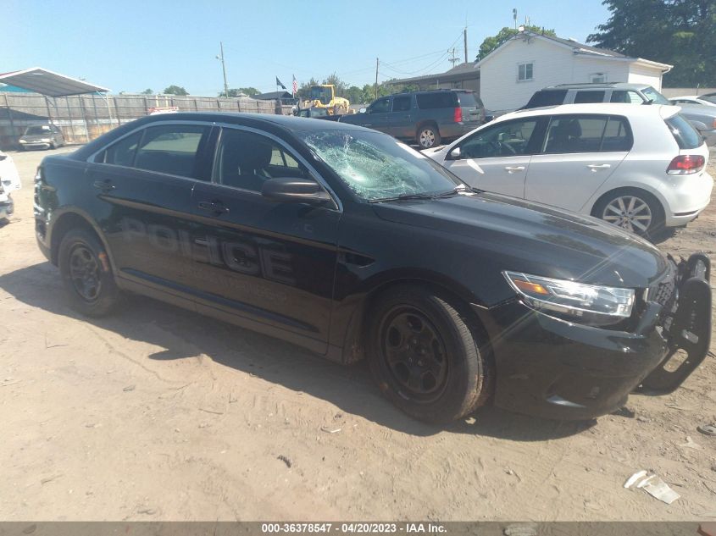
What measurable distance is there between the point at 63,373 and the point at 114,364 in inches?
13.2

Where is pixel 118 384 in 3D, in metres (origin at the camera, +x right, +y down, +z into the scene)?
(-1.61, 0.78, 3.68)

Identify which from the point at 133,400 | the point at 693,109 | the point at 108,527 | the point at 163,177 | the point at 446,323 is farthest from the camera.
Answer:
the point at 693,109

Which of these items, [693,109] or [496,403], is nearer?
[496,403]

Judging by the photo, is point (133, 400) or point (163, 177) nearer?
point (133, 400)

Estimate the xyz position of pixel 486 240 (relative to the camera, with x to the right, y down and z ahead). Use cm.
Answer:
(70, -15, 296)

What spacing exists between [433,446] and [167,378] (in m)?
1.89

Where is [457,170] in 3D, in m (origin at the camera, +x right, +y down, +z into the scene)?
(1.32, -1.30, 7.33)

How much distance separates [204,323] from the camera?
4.68 meters

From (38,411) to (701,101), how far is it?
22632 mm

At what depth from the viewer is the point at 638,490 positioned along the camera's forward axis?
8.60 feet

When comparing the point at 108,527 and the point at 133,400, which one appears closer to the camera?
the point at 108,527

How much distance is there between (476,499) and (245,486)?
1.11 metres

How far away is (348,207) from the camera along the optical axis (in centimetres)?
333

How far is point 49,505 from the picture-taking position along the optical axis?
2.56 m

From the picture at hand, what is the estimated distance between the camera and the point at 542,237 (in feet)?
10.0

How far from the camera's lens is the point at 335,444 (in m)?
2.99

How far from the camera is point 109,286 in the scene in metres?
4.60

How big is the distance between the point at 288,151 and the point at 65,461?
226cm

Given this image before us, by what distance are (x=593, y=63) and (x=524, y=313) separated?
1281 inches

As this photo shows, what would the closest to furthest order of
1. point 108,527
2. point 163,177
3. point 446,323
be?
point 108,527
point 446,323
point 163,177

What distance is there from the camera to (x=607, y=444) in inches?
117

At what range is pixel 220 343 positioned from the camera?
4.28 m
